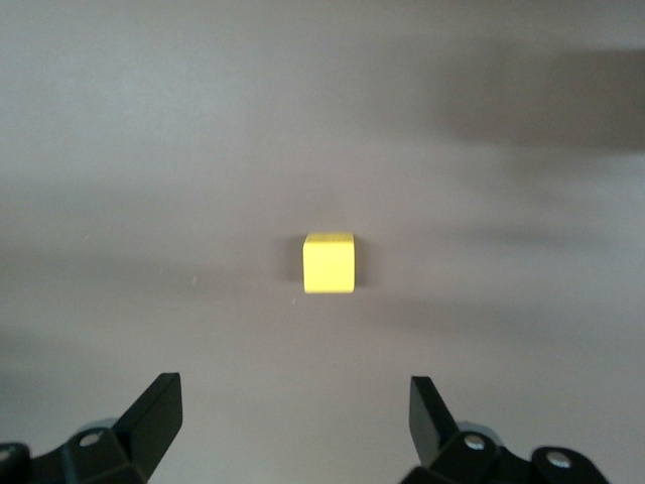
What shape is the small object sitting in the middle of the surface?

A cube

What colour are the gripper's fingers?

Black

Measure pixel (23, 454) to the block @ (330, 262), straight line. [millimetres] Leave out the unit.

283

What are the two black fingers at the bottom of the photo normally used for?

They are normally used for gripping and picking up objects.

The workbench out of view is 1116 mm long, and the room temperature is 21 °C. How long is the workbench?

The workbench is 1116 mm long.

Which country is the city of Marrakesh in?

Marrakesh is in Morocco.

